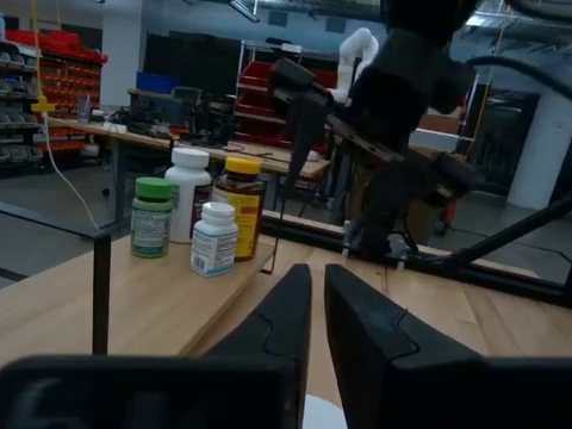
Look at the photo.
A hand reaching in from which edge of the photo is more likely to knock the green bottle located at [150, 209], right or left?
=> left
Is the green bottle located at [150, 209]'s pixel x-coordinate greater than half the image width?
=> no
